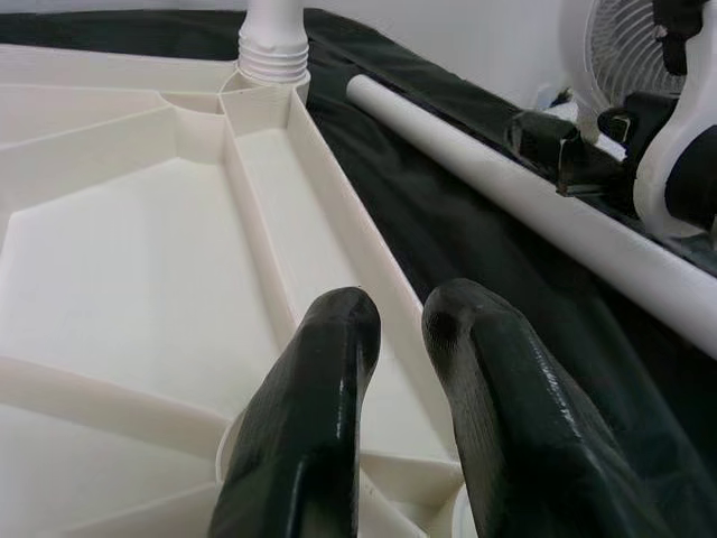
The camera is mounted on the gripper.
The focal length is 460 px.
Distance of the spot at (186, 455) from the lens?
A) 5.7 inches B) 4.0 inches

A

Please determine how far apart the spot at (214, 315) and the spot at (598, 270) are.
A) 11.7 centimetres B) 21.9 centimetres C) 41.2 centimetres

B

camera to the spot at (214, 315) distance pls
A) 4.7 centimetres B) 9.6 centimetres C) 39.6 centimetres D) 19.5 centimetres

D

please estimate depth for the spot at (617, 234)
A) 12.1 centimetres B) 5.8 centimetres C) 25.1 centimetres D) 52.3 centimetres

C

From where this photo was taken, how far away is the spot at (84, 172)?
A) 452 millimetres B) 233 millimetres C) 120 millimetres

B

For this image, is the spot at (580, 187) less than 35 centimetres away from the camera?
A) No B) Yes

B

